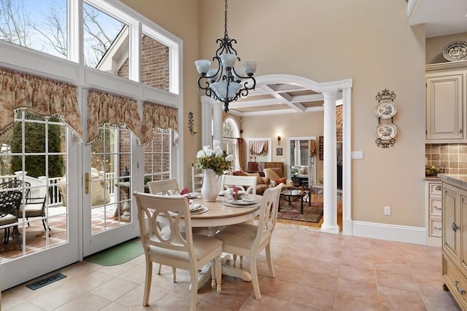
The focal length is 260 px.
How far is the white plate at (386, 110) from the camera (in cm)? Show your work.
Edge pixels: (375, 111), (396, 111)
Real size ≈ 32.6 cm
Apparent size = 396 - 375 = 21 px
Depth = focal length · real size / apparent size = 260 · 32.6 / 21 = 403.6 cm
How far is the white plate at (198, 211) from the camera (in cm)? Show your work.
Edge pixels: (190, 213), (208, 208)
Real size ≈ 16.4 cm
Apparent size = √((208 - 190)² + (213 - 208)²) = 19 px
Depth = focal length · real size / apparent size = 260 · 16.4 / 19 = 224.4 cm
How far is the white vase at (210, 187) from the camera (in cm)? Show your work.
Edge pixels: (209, 168), (209, 201)
Real size ≈ 34.9 cm
Apparent size = 201 - 168 = 33 px
Depth = focal length · real size / apparent size = 260 · 34.9 / 33 = 275.0 cm
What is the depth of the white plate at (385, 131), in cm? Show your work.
Edge pixels: (376, 131), (397, 131)
Real size ≈ 31.0 cm
Apparent size = 397 - 376 = 21 px
Depth = focal length · real size / apparent size = 260 · 31.0 / 21 = 383.8 cm
